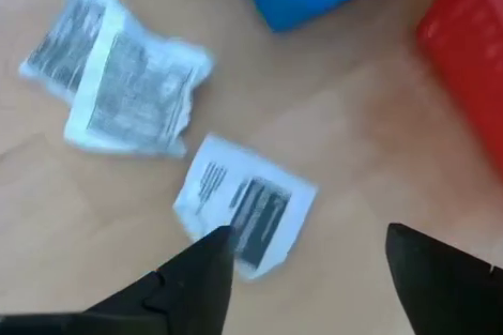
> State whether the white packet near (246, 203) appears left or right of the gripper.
left
